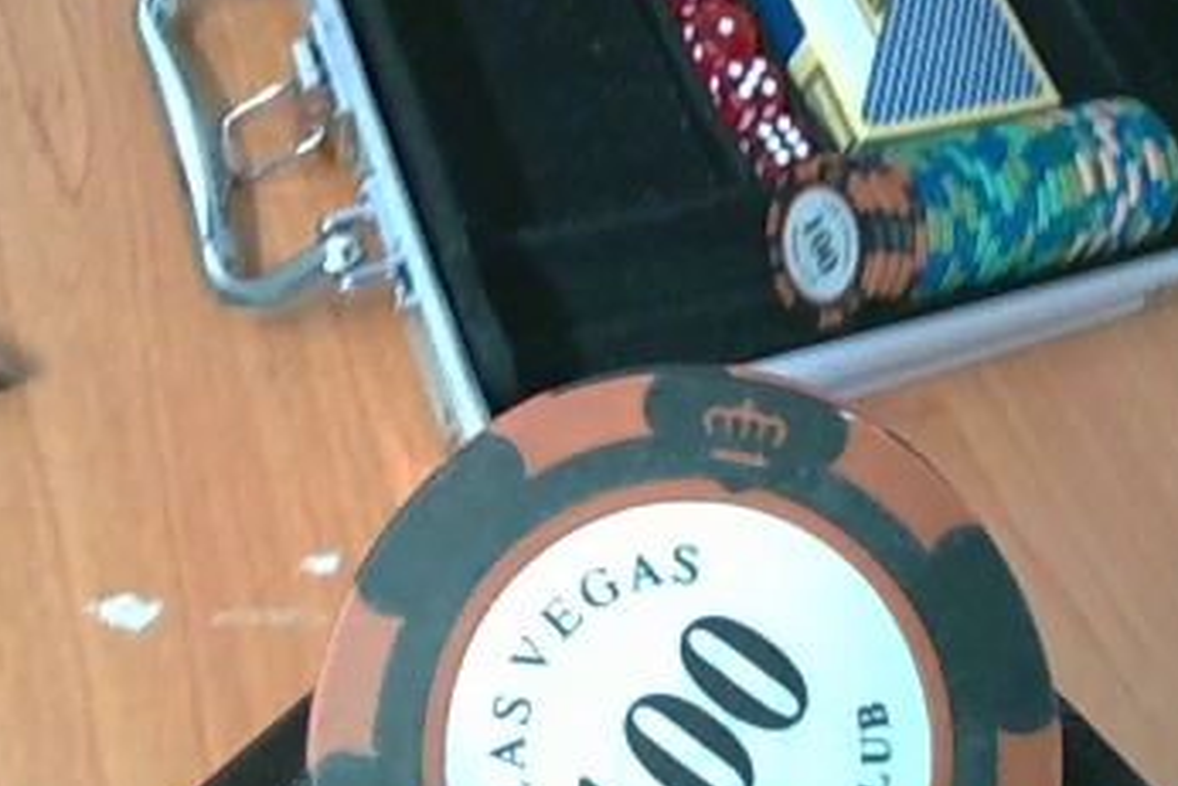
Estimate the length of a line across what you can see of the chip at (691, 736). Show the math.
Actual size ≈ 4.0 cm
Edge pixels: (311, 736), (1057, 736)
Size in pixels = 1057 - 311 = 746 px
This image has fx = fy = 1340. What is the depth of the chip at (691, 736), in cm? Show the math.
Distance from the camera = focal length * actual size / size in pixels = 1340 * 4.0 / 746 = 7.2 cm
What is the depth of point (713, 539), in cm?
7.3
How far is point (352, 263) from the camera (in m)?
0.284
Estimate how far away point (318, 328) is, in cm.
30.2
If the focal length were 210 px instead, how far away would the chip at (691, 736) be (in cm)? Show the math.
Distance from the camera = focal length * actual size / size in pixels = 210 * 4.0 / 746 = 1.1 cm
